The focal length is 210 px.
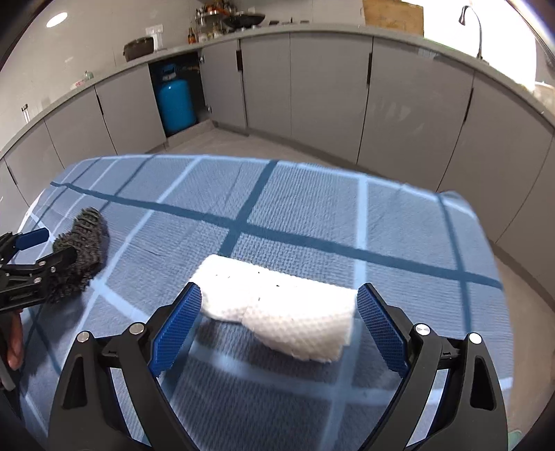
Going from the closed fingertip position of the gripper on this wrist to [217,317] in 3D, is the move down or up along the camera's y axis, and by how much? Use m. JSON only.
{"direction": "down", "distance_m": 0.020}

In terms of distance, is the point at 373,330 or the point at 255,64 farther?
the point at 255,64

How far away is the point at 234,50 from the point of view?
994 millimetres

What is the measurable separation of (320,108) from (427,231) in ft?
3.251

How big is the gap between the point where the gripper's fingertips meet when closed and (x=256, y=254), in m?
0.044

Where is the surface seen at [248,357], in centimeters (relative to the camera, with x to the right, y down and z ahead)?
(-1.8, 8.1, 11.6)

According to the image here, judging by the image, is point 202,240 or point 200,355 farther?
point 202,240

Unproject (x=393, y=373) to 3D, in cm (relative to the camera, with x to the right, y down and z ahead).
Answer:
(7.5, 9.4, 10.0)

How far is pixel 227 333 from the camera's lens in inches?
4.97

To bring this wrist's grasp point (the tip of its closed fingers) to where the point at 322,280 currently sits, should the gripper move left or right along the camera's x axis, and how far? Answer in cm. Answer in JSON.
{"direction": "right", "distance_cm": 3.1}

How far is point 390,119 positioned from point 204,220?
2.995 ft

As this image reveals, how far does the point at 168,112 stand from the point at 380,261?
180.6 centimetres

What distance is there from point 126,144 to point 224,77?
846 mm

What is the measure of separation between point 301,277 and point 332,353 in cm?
6.1

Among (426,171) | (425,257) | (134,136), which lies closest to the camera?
(425,257)

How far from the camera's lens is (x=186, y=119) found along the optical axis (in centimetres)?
152.3

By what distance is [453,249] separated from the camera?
15.9 centimetres

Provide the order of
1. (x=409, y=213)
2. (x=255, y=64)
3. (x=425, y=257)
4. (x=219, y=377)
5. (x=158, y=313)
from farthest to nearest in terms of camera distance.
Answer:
(x=255, y=64), (x=409, y=213), (x=425, y=257), (x=219, y=377), (x=158, y=313)

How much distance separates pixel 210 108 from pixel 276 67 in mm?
816

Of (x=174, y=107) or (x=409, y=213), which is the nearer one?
(x=409, y=213)

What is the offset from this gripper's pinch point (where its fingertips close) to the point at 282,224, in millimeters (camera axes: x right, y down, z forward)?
(3, -39, 57)

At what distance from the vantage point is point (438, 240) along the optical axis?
16.8 centimetres

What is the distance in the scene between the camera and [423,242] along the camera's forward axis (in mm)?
168

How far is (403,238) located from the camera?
17.2 centimetres

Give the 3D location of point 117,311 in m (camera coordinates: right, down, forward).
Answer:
(-0.133, 0.069, 0.130)

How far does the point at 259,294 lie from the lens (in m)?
0.125

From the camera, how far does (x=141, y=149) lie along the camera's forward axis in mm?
1267
